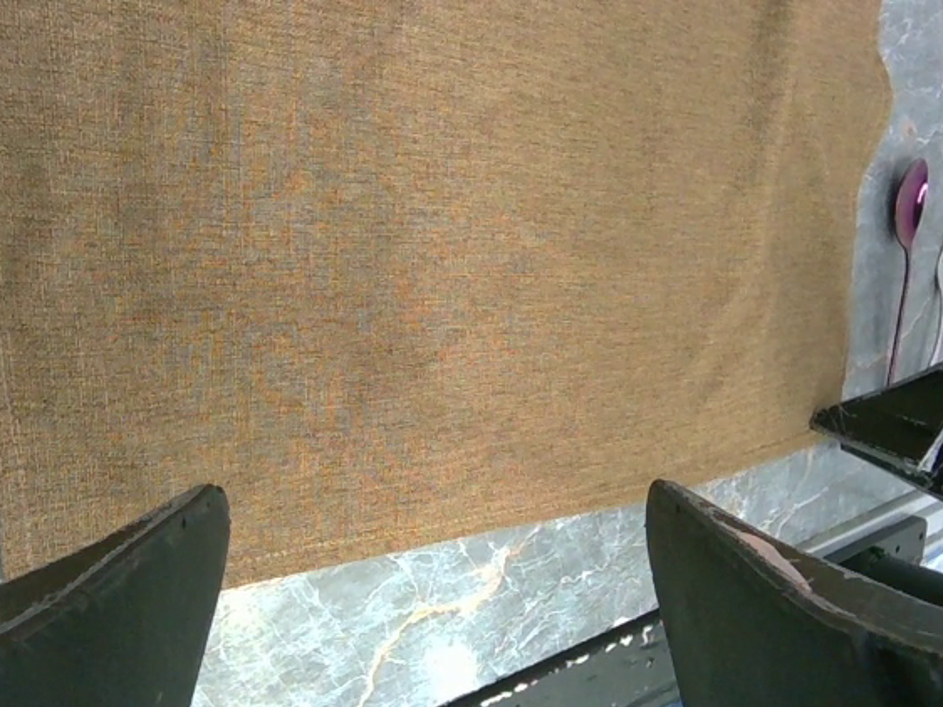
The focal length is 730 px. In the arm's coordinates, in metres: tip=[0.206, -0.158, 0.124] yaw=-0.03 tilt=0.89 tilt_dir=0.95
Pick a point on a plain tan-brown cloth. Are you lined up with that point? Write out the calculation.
Plain tan-brown cloth: pixel (403, 252)
Going straight down, the gripper lands at: (240, 410)
Error right in the image ≈ 0.063 m
Error up in the image ≈ 0.053 m
Image right, in the arm's axes = (cos(yaw), sin(yaw)) = (cos(-0.03), sin(-0.03)) = (1.000, -0.030)
Image up, in the arm's axes = (-sin(yaw), cos(yaw)) = (0.030, 1.000)
Move = error right · image right + error up · image up = 0.063 · (1.000, -0.030) + 0.053 · (0.030, 1.000) = (0.065, 0.051) m
Goal = tip + move = (0.206, -0.158) + (0.065, 0.051) = (0.271, -0.107) m
Distance to move = √(0.065² + 0.051²) = 0.083 m
Lined up (within 0.02 m)? 0.083 ≥ 0.02, so no
